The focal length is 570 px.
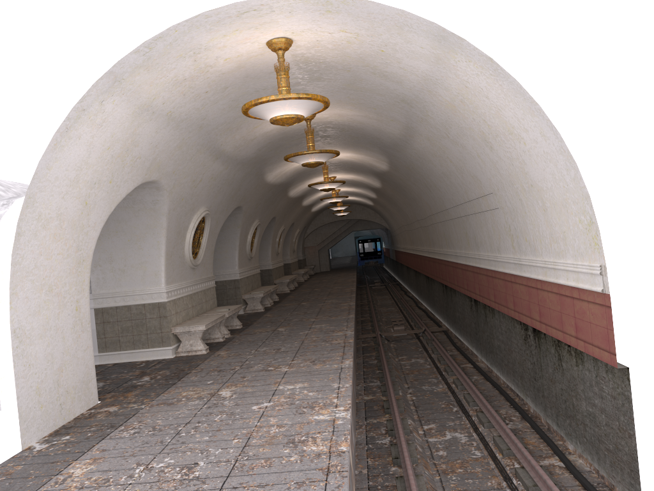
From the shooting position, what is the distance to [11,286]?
5.44m

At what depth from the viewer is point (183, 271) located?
35.5 feet

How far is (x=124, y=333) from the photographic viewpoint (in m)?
9.79

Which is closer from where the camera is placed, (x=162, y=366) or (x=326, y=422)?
(x=326, y=422)

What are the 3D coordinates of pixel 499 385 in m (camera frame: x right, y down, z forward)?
(2.96, 2.39, 9.72)

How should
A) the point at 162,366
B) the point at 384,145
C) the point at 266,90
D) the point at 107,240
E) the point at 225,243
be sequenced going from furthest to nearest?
the point at 225,243 > the point at 384,145 > the point at 107,240 > the point at 162,366 > the point at 266,90

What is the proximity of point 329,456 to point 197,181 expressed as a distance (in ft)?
21.8

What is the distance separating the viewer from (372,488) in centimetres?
618

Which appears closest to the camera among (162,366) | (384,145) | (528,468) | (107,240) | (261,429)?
(261,429)

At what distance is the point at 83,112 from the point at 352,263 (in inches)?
1620

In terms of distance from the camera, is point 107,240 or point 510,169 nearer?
point 510,169

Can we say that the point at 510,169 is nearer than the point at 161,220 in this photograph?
Yes

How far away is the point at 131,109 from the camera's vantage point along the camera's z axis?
6.31 m

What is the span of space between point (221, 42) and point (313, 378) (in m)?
4.12

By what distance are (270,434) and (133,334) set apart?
5431 millimetres

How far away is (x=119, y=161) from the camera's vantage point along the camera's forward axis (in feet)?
22.6

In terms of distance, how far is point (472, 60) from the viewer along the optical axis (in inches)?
215

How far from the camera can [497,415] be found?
749 cm

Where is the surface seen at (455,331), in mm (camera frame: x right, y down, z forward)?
(3368, 2248, 14824)

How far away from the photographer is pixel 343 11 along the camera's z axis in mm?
5581

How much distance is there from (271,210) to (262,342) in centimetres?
893

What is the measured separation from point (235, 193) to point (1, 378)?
6.84m

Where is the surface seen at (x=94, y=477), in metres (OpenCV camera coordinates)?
(-1.86, 1.85, 4.53)
